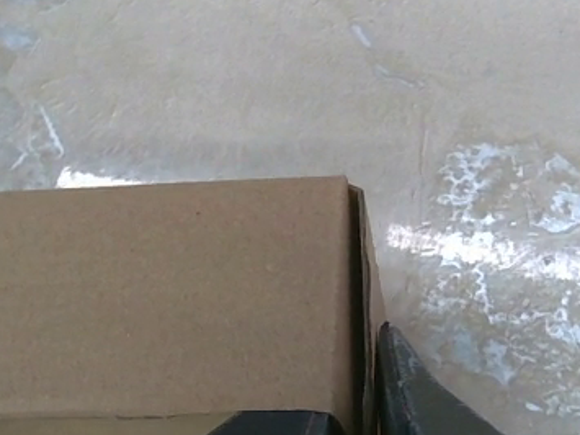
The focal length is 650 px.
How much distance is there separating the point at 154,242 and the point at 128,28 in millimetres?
140

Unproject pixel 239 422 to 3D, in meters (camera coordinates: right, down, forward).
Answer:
(-0.007, 0.029, 0.089)

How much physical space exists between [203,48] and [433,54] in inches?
3.11

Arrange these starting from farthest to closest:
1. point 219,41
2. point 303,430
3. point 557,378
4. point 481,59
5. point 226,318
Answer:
point 219,41
point 481,59
point 557,378
point 226,318
point 303,430

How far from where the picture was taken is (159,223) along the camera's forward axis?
123 mm

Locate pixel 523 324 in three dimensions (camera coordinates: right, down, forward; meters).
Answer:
(0.071, 0.033, 0.189)

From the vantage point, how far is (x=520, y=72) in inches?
7.91

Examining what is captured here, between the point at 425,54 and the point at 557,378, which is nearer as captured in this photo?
the point at 557,378

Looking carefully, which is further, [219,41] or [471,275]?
[219,41]

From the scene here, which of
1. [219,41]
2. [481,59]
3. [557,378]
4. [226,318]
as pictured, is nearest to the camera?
[226,318]

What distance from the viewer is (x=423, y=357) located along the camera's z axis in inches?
7.67

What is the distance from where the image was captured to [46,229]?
12.6cm

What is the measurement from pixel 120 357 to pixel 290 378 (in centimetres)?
3.0

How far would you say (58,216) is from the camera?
0.128 metres

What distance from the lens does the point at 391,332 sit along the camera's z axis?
0.447 feet

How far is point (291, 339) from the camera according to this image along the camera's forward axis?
0.107 metres

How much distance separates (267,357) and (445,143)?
12.1 centimetres

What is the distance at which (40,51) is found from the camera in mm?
246

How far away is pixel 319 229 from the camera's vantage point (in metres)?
0.118

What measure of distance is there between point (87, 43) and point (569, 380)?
19.9 centimetres

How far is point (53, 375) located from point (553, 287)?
0.468 feet

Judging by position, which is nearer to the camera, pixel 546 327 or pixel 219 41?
pixel 546 327

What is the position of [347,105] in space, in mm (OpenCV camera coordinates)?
(19, -37, 214)
